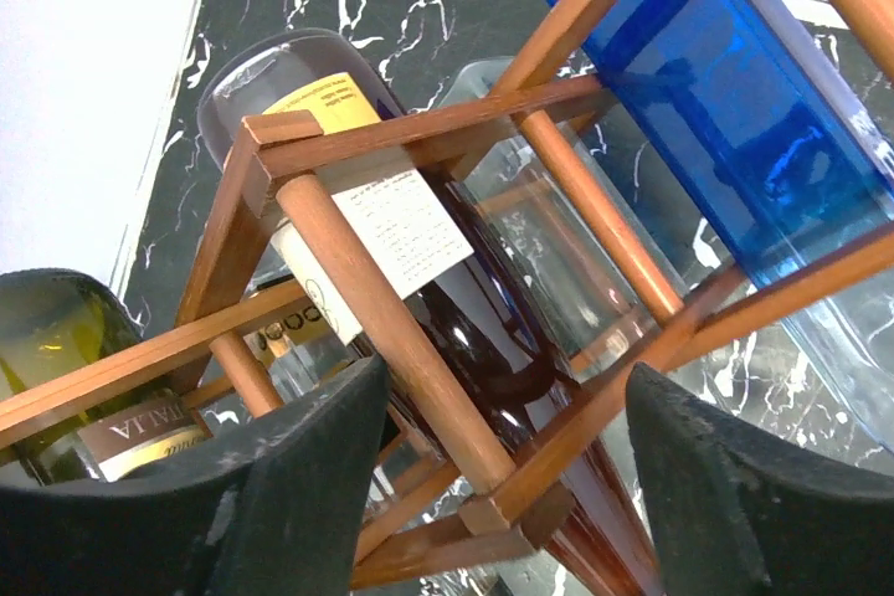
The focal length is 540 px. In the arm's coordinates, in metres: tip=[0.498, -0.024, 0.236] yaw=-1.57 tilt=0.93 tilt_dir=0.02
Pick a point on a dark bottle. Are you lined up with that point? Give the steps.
Dark bottle: at (303, 68)
Where the gripper would land if it went straight down: (516, 347)
Gap right in the picture ≈ -0.070 m
Gap up in the picture ≈ 0.099 m
Picture right, in the arm's axes = (cos(yaw), sin(yaw)) = (cos(-1.57), sin(-1.57)) = (0.001, -1.000)
Picture up, in the arm's axes = (-sin(yaw), cos(yaw)) = (1.000, 0.001)
Move = gap right × picture right + gap up × picture up = -0.070 × (0.001, -1.000) + 0.099 × (1.000, 0.001) = (0.099, 0.070) m
New position = tip + move = (0.498, -0.024) + (0.099, 0.070) = (0.597, 0.046) m
Distance to move = √(0.099² + 0.070²) = 0.121 m
Lined up (within 0.02 m)? 0.121 ≥ 0.02, so no
